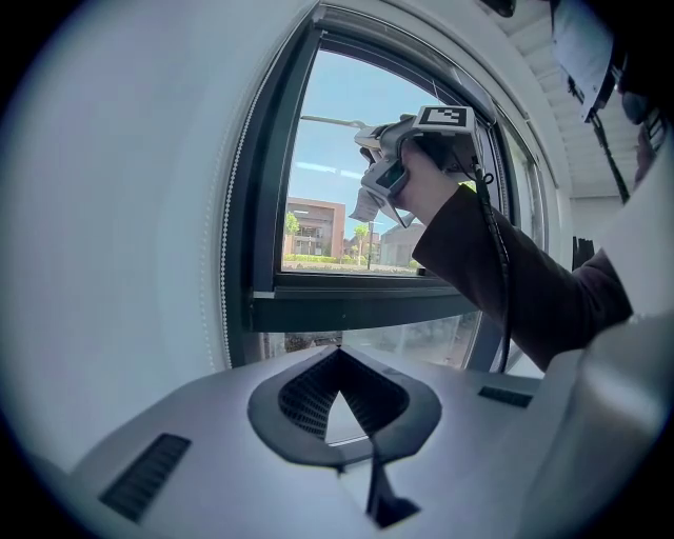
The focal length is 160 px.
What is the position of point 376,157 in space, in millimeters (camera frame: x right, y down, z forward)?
(60, -173, 210)

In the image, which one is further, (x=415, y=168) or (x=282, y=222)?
(x=282, y=222)

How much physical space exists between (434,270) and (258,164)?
0.289 meters

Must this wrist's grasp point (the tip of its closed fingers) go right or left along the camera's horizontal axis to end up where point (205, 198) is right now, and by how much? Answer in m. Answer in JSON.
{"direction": "left", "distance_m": 0.146}

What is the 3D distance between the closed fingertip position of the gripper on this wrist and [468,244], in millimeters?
153

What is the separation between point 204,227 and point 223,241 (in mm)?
41

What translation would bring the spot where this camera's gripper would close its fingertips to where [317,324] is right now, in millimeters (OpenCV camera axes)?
(-43, 43, 164)

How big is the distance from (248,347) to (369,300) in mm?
228

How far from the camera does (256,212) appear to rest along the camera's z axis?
0.719 feet

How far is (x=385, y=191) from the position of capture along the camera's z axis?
160 millimetres

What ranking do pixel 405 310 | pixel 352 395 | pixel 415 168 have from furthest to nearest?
pixel 405 310, pixel 415 168, pixel 352 395

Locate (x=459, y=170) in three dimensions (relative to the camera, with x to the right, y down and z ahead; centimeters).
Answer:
(16.5, -13.6, 16.2)

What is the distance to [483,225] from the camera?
0.411 feet

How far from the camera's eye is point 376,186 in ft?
0.545

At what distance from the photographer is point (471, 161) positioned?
0.137 metres

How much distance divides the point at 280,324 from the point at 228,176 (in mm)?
239

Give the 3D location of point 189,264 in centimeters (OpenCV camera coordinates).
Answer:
(-14.3, -0.6, 12.1)

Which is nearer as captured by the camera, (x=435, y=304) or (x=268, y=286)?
(x=268, y=286)

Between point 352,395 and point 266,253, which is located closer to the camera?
point 352,395

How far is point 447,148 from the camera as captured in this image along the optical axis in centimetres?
14.5

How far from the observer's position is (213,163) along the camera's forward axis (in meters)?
0.128

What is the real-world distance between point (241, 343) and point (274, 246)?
15.6cm

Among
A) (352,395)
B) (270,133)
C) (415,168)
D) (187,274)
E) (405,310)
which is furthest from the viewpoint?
(405,310)

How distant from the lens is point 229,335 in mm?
197

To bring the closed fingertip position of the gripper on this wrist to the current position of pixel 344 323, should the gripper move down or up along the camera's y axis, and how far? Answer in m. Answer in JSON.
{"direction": "down", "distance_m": 0.045}

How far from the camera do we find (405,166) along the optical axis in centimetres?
16.1

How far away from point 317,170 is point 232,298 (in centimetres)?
33.2
